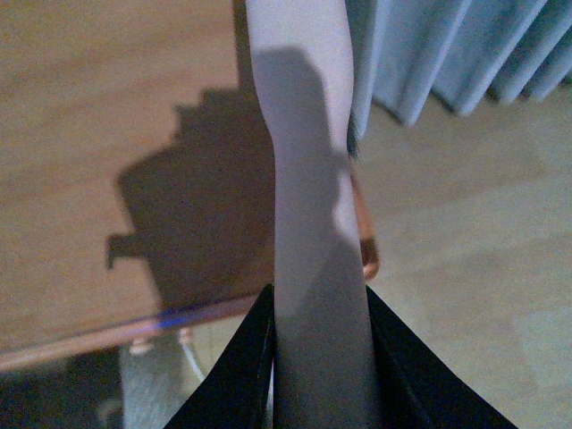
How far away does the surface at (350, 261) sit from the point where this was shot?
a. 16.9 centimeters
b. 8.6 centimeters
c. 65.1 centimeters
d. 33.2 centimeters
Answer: b
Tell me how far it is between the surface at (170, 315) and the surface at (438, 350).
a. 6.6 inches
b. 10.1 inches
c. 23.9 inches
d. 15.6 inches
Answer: c
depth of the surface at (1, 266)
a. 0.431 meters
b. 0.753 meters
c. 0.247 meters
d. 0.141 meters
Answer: c
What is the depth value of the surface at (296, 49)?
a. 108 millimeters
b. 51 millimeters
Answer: a
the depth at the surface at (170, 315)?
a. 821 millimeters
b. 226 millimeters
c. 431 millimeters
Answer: b
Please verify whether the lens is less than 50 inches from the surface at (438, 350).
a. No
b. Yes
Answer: b
